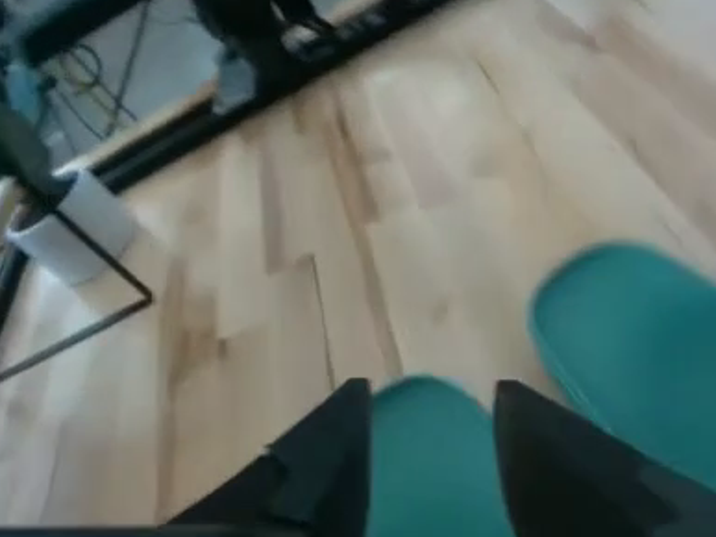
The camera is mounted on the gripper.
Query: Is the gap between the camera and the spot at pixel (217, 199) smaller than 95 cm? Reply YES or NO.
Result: YES
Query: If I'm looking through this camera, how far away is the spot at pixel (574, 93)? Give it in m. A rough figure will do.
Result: 0.45 m
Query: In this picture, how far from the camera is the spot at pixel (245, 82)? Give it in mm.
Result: 692 mm
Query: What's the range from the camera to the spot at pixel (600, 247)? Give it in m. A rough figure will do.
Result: 0.32 m
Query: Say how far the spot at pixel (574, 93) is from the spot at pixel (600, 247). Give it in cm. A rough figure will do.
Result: 18 cm
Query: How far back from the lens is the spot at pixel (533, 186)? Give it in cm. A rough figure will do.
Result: 41 cm
